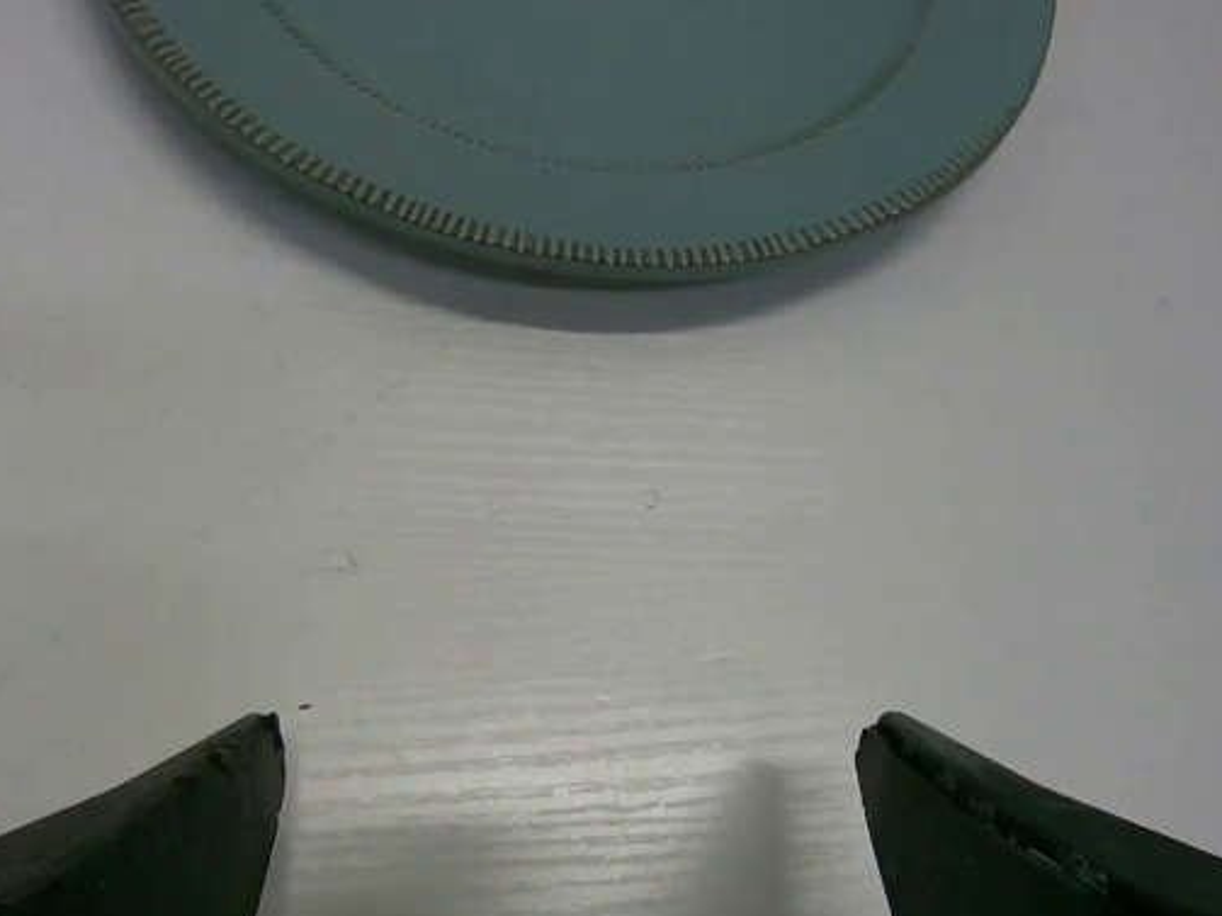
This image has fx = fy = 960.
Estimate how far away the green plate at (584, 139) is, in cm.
20.4
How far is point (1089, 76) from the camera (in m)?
0.239
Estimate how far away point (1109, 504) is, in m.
0.201
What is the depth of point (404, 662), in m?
0.168
